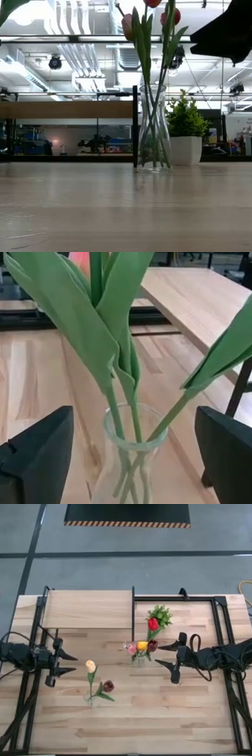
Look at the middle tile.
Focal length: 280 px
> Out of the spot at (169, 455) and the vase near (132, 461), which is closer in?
The vase near (132, 461)
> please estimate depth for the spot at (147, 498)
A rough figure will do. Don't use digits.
Twenty-four centimetres
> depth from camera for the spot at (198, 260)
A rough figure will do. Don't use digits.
Four hundred twenty-nine centimetres
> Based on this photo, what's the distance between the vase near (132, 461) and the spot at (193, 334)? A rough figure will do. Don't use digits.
Eighteen centimetres
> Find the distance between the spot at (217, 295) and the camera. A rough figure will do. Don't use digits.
Forty-six centimetres
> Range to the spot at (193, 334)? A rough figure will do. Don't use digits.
Thirty-three centimetres
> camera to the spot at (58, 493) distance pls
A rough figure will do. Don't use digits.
Nine centimetres
